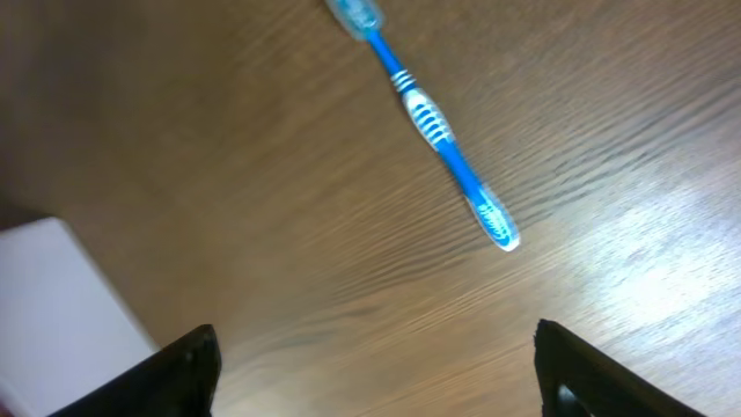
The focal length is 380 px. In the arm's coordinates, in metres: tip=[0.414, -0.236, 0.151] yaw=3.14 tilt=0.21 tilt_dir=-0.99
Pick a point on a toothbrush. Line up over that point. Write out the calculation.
Toothbrush: at (359, 17)
Going straight down, the gripper lands at: (396, 200)
Offset right in the image: about -0.023 m
Offset up in the image: about 0.109 m
Image right, in the arm's axes = (cos(yaw), sin(yaw)) = (cos(3.14), sin(3.14)) = (-1.000, 0.002)
Image up, in the arm's axes = (-sin(yaw), cos(yaw)) = (-0.002, -1.000)
Move = offset right * image right + offset up * image up = -0.023 * (-1.000, 0.002) + 0.109 * (-0.002, -1.000) = (0.023, -0.109) m
New position = tip + move = (0.414, -0.236) + (0.023, -0.109) = (0.437, -0.345) m
Length of the move = sqrt(0.023^2 + (-0.109)^2) = 0.111 m
Lined up to begin with (within 0.02 m)? 0.111 >= 0.02, so no
